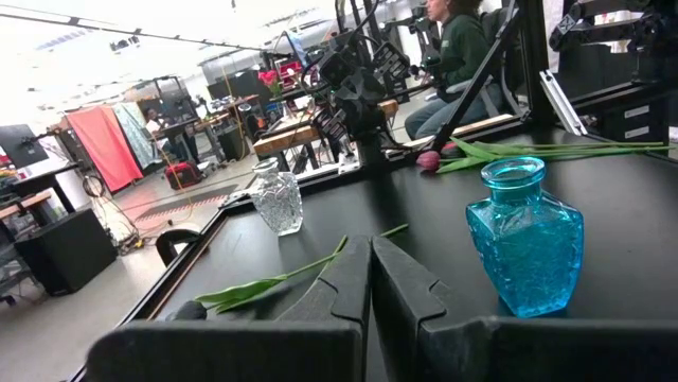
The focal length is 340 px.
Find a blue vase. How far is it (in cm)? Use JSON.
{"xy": [525, 226], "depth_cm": 25.1}
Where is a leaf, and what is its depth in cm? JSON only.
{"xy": [471, 160], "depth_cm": 62.6}
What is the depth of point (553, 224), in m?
0.247
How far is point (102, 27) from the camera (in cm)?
454.7
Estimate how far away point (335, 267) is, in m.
0.080
